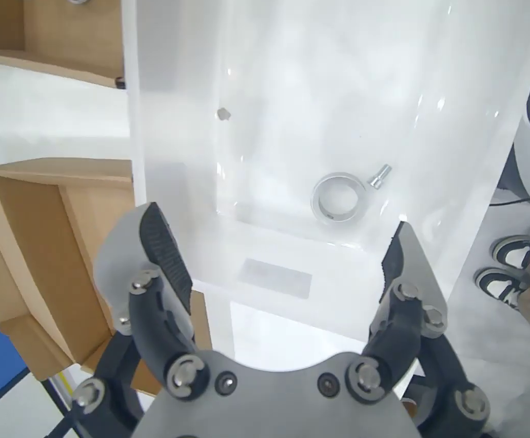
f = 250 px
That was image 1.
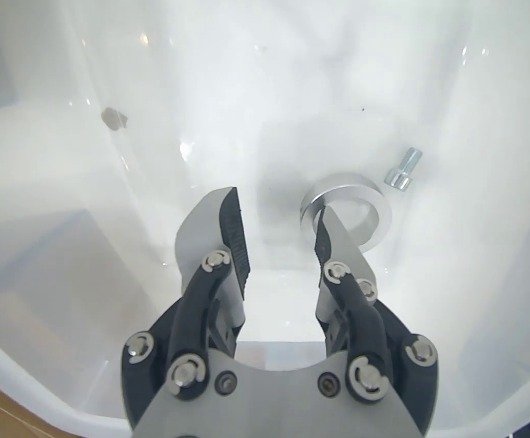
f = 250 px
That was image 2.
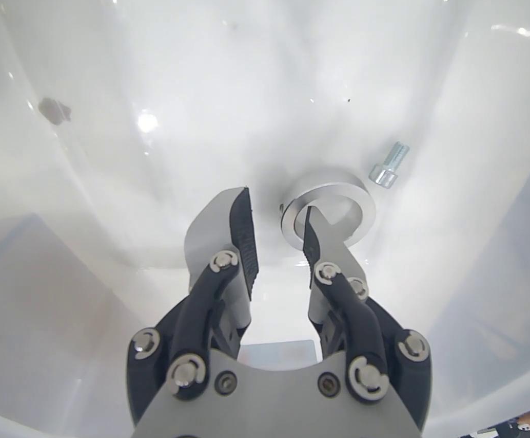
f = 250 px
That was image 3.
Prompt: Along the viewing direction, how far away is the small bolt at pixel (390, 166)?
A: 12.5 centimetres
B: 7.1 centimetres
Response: A

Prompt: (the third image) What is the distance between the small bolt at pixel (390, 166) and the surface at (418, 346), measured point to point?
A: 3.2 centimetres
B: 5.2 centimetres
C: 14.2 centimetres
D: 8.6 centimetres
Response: D

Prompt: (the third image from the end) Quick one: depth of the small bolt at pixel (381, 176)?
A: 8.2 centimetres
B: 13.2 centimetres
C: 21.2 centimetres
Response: C

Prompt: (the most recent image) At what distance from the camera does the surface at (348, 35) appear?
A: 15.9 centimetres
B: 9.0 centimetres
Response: B

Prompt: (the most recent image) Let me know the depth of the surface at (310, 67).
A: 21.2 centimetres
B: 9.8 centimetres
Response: B

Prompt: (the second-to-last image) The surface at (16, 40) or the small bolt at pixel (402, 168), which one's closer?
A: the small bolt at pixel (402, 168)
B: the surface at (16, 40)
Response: B

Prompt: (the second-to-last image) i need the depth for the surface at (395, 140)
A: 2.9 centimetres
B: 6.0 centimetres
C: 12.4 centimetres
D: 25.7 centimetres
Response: C

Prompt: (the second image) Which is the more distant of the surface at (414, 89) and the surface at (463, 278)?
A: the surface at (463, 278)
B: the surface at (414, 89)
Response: A

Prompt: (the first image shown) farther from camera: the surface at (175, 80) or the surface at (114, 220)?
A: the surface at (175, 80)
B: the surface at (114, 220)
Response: B

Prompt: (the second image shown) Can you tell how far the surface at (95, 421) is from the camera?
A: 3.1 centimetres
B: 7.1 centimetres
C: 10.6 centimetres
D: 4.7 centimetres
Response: C

